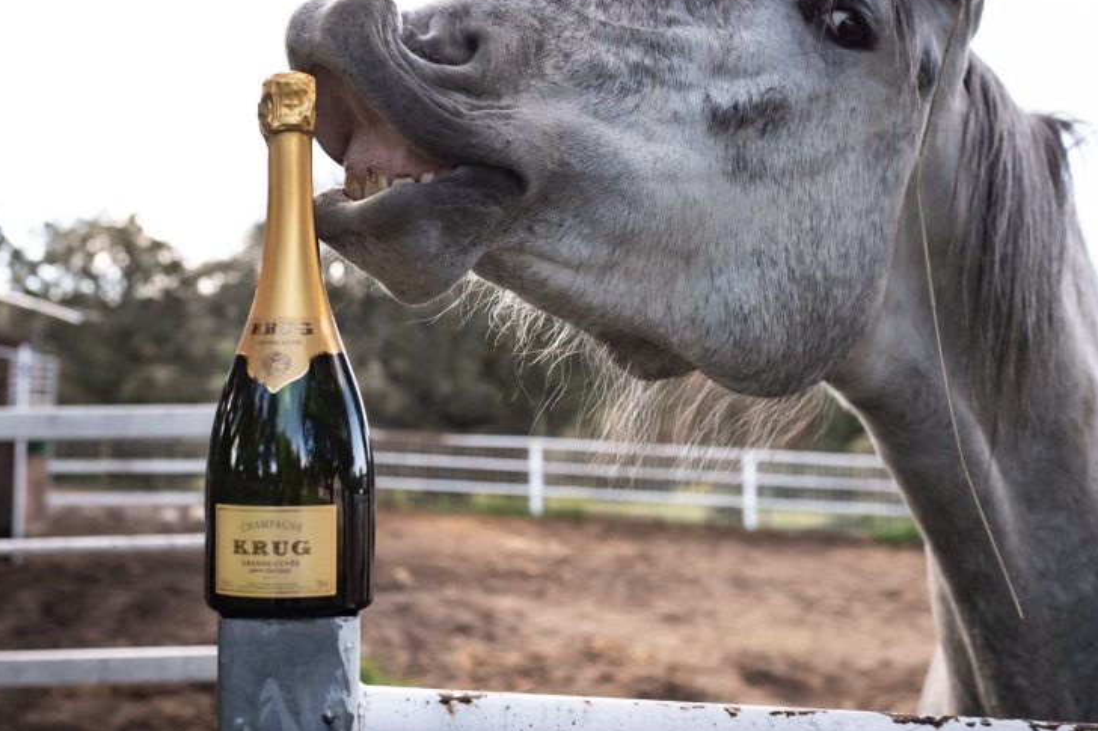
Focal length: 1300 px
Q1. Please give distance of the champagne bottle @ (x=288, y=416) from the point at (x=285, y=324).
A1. 5.4 cm

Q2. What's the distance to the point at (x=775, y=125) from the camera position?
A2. 111.5 cm

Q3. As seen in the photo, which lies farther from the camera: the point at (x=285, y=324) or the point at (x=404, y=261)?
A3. the point at (x=404, y=261)

